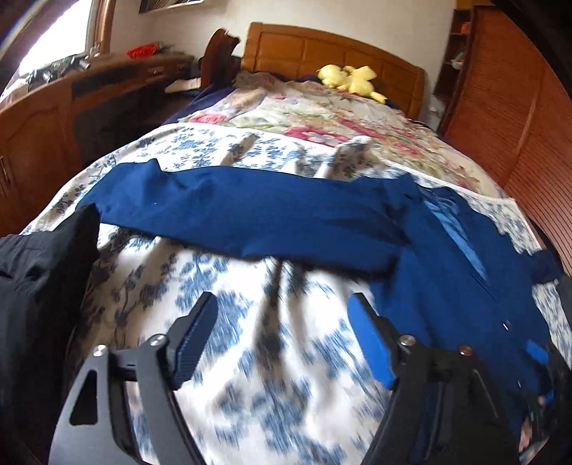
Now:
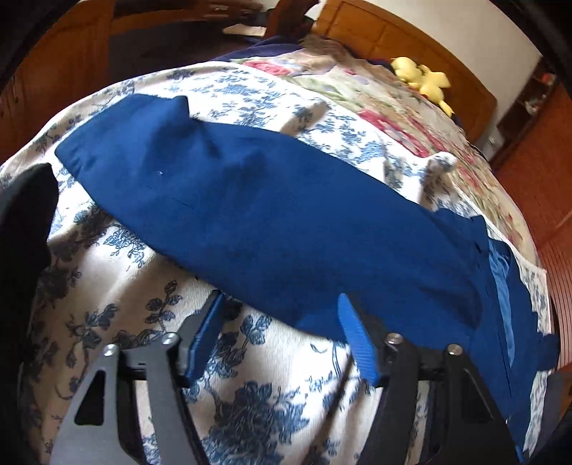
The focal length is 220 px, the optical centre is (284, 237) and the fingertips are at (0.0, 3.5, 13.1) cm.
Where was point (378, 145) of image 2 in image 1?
[296, 152]
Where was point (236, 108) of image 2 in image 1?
[190, 158]
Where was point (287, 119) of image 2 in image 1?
[225, 155]
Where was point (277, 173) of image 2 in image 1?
[221, 187]
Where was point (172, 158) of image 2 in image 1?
[158, 195]
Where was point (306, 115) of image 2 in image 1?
[238, 149]
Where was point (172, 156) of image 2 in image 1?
[158, 194]
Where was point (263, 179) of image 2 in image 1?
[213, 192]
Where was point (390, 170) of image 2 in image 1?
[304, 165]
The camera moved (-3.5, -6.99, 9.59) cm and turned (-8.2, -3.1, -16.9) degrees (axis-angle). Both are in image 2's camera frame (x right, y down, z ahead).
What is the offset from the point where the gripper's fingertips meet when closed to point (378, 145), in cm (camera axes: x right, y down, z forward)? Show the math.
Match in image 1: (296, 152)
Lens distortion: too large to triangulate
Depth ≈ 26.1 cm
Right of the camera ≈ 12.9 cm
Down from the camera ≈ -12.5 cm
Offset = (right, down, depth) − fingertips = (12.9, -12.5, 26.1) − (0.0, 3.5, 13.1) = (12.9, -16.0, 13.0) cm
Between the fingers? no
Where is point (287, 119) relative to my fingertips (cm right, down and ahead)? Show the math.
Match in image 1: (225, 155)
Lens distortion: too large to triangulate
Depth ≈ 22.1 cm
Right of the camera ≈ 0.4 cm
Down from the camera ≈ -13.2 cm
Offset = (right, down, depth) − fingertips = (0.4, -13.2, 22.1) − (0.0, 3.5, 13.1) = (0.4, -16.7, 9.0) cm
Between the fingers? no
